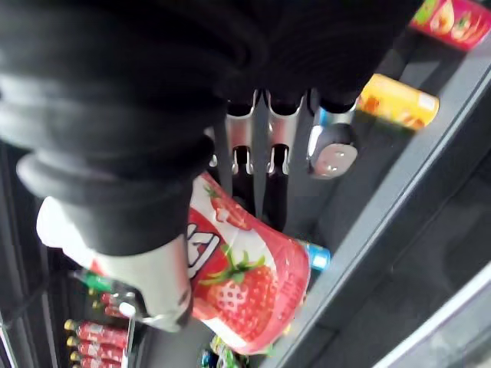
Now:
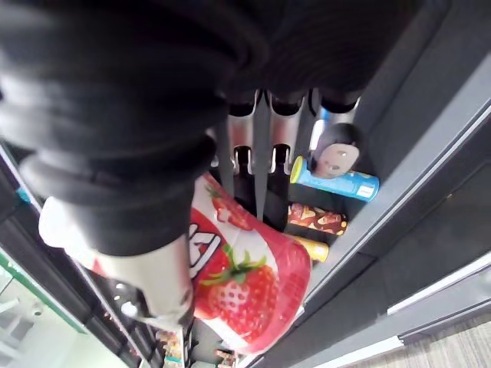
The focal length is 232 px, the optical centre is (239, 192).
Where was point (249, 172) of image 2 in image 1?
moved
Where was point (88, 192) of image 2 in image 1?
on the gripper
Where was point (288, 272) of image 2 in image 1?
moved
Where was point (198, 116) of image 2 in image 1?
on the gripper
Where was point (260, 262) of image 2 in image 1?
moved
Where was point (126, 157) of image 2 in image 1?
on the gripper
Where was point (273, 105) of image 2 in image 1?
on the gripper
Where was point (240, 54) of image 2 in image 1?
on the gripper
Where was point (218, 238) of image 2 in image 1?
moved
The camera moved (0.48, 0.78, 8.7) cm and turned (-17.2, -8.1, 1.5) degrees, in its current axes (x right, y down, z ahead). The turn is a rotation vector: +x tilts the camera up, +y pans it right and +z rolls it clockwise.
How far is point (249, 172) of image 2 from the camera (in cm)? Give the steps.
Same point in image 1: it moved, so can't triangulate
Estimated depth ≈ 14.1 cm
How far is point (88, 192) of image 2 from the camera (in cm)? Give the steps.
Same point in image 1: it moves with the camera, so can't triangulate
Estimated depth ≈ 5.3 cm
